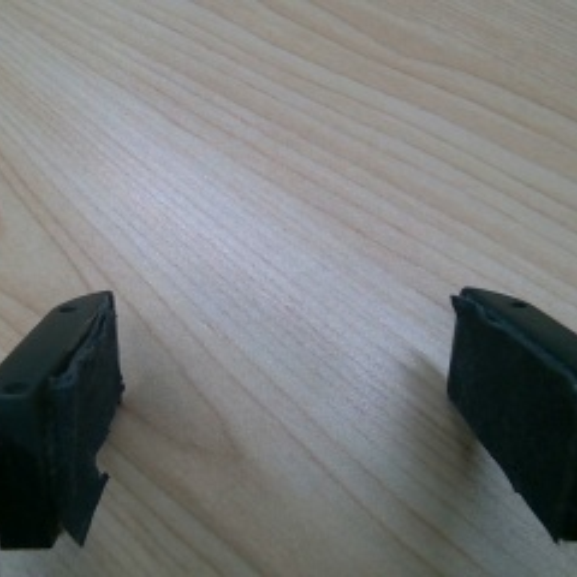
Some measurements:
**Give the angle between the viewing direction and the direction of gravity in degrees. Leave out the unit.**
28

